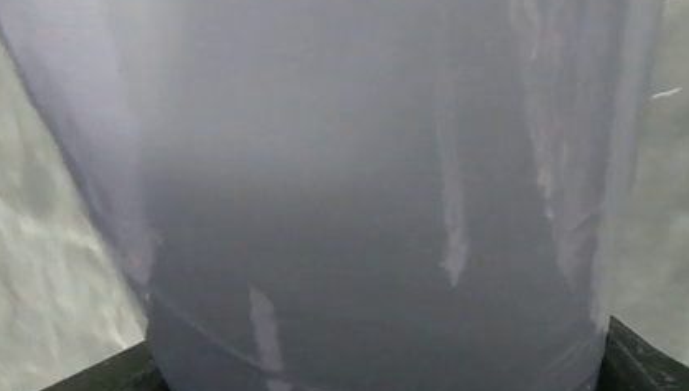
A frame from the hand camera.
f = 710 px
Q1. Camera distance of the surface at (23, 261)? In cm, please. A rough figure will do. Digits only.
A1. 20

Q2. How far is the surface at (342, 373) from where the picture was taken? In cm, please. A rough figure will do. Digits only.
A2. 7

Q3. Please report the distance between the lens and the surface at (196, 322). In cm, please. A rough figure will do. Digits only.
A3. 7

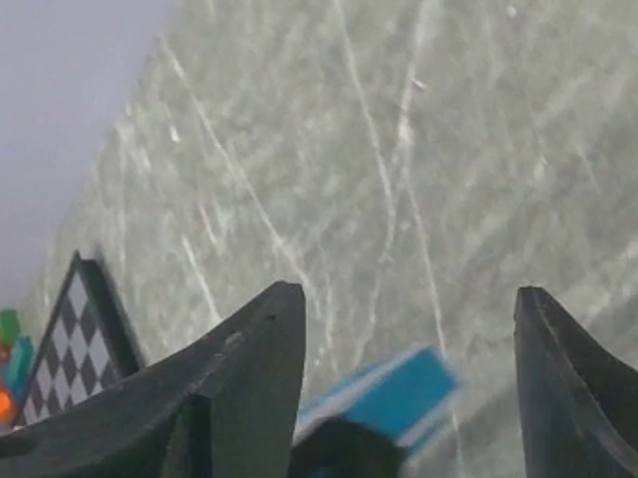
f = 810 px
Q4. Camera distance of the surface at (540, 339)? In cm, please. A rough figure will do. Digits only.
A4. 11

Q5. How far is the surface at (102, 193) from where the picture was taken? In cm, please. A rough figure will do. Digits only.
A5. 84

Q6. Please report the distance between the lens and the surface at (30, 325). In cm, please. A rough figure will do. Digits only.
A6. 103

